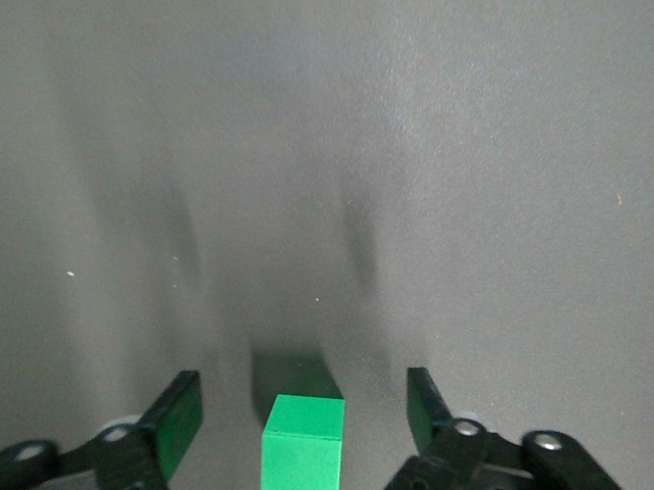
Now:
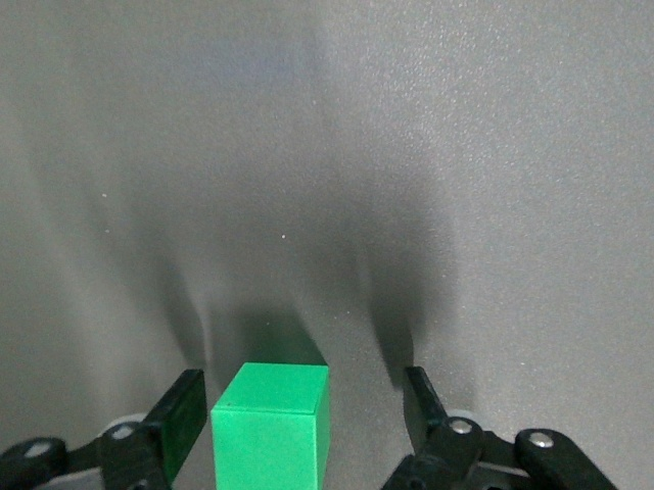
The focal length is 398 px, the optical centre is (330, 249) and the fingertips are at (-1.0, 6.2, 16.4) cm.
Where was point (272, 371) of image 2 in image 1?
[302, 402]
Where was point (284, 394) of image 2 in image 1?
[315, 422]
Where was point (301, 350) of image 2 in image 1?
[324, 385]
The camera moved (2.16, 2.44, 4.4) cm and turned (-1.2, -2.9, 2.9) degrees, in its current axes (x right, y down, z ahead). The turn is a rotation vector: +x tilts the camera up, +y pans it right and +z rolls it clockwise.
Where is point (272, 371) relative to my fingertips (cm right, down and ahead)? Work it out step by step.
Match in image 1: (302, 402)
Lens distortion: small
Corrected for the turn = (302, 402) rotated by (1.2, 2.9, -2.9) degrees = (330, 393)
Disparity in x = 330 − 272 = 58 px
Pixels from centre = 330 − 330 = 0 px
Depth = (focal length × move right − pixels from centre × move ahead) / disparity = (398 × 2.16 − 0 × 4.4) / 58 = (859.68 − 0) / 58 = 859.68 / 58 = 14.8 cm
Right of the camera = (x − centre x) × depth / focal length = (272 − 330) × 14.8 / 398 = -2.2 cm
Down from the camera = (y − centre y) × depth / focal length = (371 − 249) × 14.8 / 398 = 4.5 cm
Offset = (right, down, depth) − fingertips = (-2.2, 4.5, 14.8) − (-1.0, 6.2, 16.4) = (-1.2, -1.7, -1.6) cm
Between the fingers? no
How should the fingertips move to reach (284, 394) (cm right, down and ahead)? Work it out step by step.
Match in image 1: (315, 422)
Lens distortion: small
Corrected for the turn = (315, 422) rotated by (1.2, 2.9, -2.9) degrees = (344, 412)
Disparity in x = 344 − 284 = 60 px
Pixels from centre = 344 − 330 = 14 px
Depth = (focal length × move right − pixels from centre × move ahead) / disparity = (398 × 2.16 − 14 × 4.4) / 60 = (859.68 − 61.6) / 60 = 798.08 / 60 = 13.3 cm
Right of the camera = (x − centre x) × depth / focal length = (284 − 330) × 13.3 / 398 = -1.5 cm
Down from the camera = (y − centre y) × depth / focal length = (394 − 249) × 13.3 / 398 = 4.8 cm
Offset = (right, down, depth) − fingertips = (-1.5, 4.8, 13.3) − (-1.0, 6.2, 16.4) = (-0.5, -1.4, -3.1) cm
Between the fingers? maybe
